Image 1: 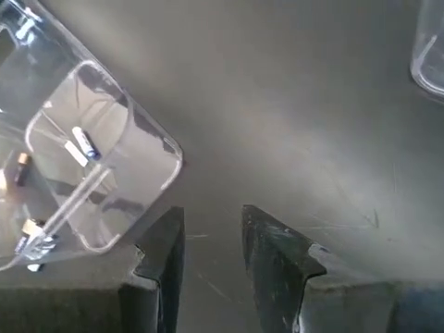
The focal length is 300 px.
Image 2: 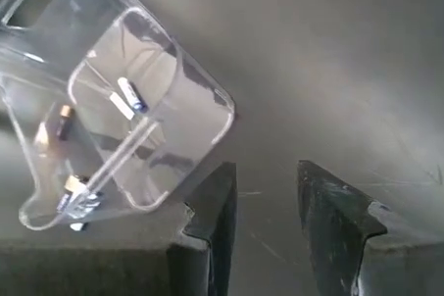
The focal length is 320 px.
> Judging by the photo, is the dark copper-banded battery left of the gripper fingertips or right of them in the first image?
Left
